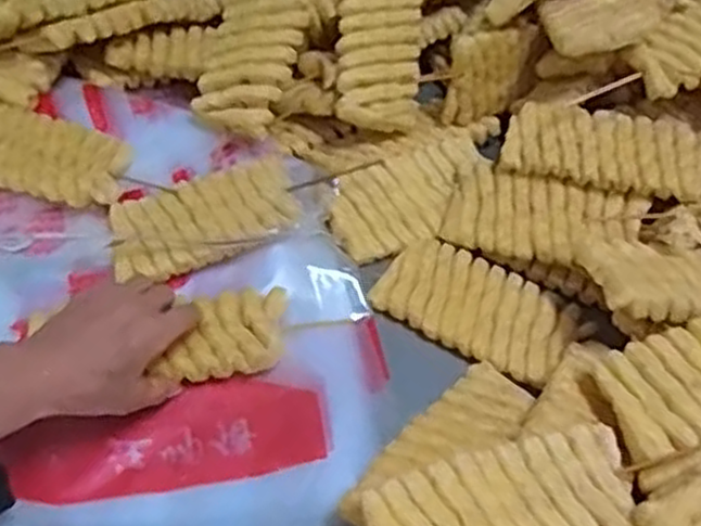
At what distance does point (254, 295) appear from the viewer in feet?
1.91

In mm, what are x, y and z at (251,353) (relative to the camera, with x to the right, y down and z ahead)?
(-66, 61, 552)

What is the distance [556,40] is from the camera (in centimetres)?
65.6

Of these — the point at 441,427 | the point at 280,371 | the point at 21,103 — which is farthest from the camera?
the point at 21,103

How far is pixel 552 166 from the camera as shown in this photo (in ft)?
2.06

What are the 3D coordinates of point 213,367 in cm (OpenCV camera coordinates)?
(-9.3, 7.1, 55.7)

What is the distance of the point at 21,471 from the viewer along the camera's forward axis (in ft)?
1.71

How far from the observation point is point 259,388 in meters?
0.57

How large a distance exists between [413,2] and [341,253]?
9.49 inches

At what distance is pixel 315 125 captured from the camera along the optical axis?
0.73 metres

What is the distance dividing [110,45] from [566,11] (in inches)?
15.80

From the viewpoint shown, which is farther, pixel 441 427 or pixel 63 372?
pixel 441 427

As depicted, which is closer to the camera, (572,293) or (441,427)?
(441,427)

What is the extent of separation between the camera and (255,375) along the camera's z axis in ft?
1.87

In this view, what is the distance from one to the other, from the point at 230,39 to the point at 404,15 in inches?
5.83

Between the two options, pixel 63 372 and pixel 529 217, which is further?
pixel 529 217

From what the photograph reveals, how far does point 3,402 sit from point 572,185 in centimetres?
42.5

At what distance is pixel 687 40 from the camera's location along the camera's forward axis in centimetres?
63.1

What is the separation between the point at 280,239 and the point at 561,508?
0.942 feet

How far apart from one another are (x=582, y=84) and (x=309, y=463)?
1.277 ft

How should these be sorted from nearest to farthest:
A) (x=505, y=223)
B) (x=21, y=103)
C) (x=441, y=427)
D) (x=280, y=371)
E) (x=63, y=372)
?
1. (x=63, y=372)
2. (x=441, y=427)
3. (x=280, y=371)
4. (x=505, y=223)
5. (x=21, y=103)

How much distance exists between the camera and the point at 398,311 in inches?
24.10

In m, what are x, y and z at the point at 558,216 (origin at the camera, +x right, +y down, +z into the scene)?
(0.161, -0.036, 0.622)
